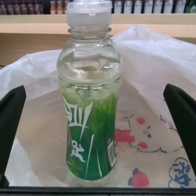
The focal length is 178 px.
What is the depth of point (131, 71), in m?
0.27
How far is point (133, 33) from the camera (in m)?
0.25
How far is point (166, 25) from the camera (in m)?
0.28
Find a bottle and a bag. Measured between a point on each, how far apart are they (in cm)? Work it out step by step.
Bottle: pixel (88, 93), depth: about 16.8 cm
Bag: pixel (192, 81), depth: about 23.4 cm
Gap across the image: about 14.2 cm
Depth gap = 23.4 - 16.8 = 6.6 cm
Total distance = sqrt(gap across the image^2 + depth gap^2) = sqrt(14.2^2 + 6.6^2) = 15.7 cm
